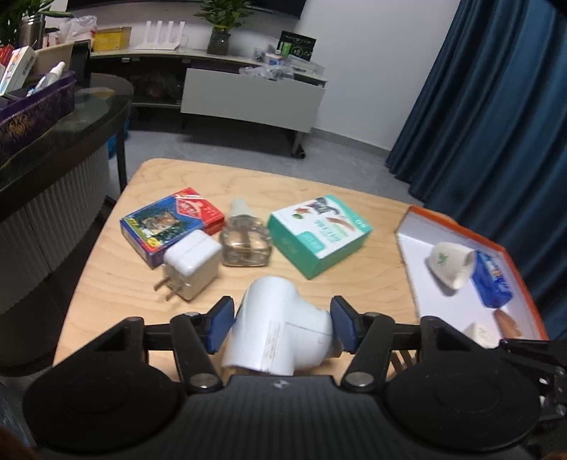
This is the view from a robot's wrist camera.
Prompt: What's the camera's distance to the spot at pixel [478, 134]?
(A) 46.2 cm
(B) 216.8 cm
(C) 100.1 cm
Response: C

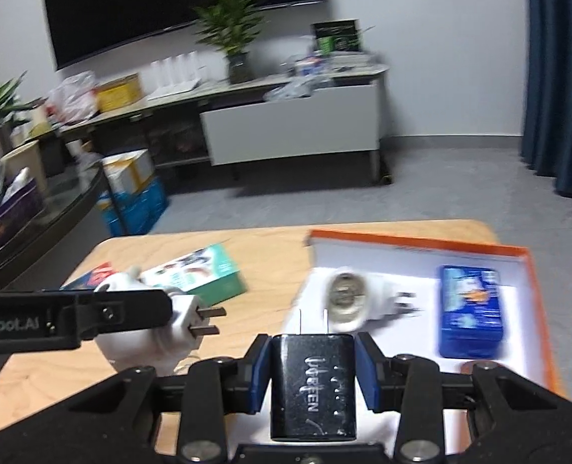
Prompt: What's the camera's distance to the spot at pixel [411, 322]?
(A) 50.5 cm
(B) 32.4 cm
Response: B

